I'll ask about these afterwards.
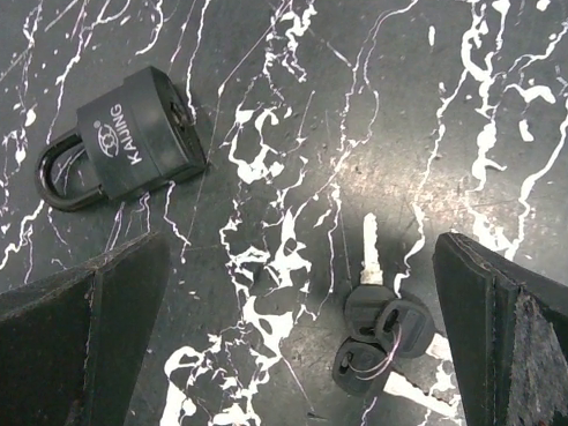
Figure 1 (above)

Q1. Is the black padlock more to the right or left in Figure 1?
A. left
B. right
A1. A.

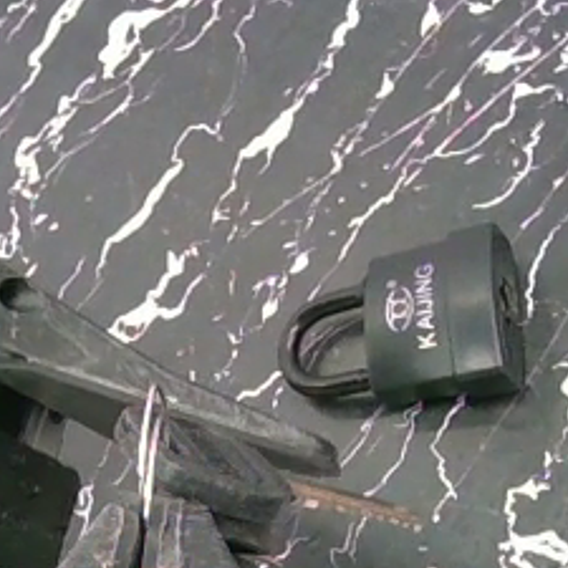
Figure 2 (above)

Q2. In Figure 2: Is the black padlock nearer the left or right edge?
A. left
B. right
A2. B.

